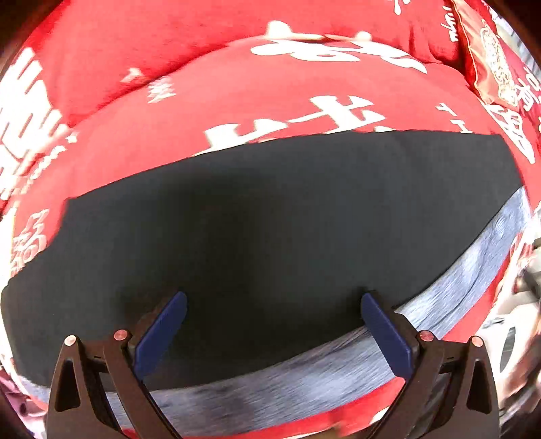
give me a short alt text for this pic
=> A gripper with blue-padded fingers over a dark piece of clothing on red patterned fabric.
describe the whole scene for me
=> A dark garment, folded or laid flat, with a blue-grey lighter side showing along its lower edge, lies on red fabric printed with white characters. Two dark gripper fingers with blue pads reach in from the bottom of the frame. More of the red fabric is bunched up behind it.
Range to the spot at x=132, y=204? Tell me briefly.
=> Somewhere near 119 millimetres.
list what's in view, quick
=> A dark garment with a blue-grey side, red fabric with white printed characters, and two gripper fingers with blue pads.
